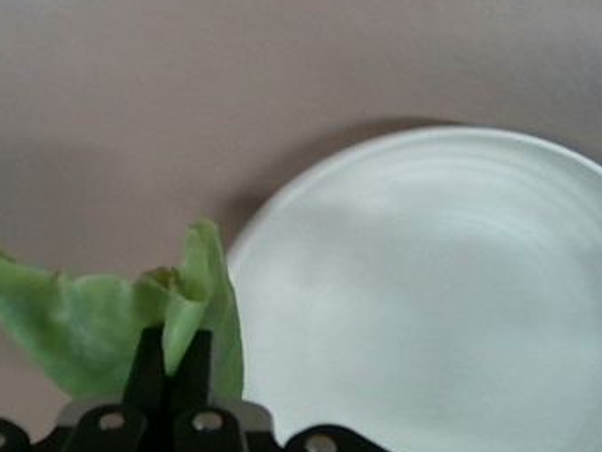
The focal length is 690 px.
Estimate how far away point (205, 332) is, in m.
0.16
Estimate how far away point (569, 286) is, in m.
0.28
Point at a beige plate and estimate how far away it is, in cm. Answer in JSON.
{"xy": [479, 320], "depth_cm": 28.7}
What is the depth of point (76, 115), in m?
0.29
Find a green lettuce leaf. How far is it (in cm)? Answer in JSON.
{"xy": [80, 320], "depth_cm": 16.3}
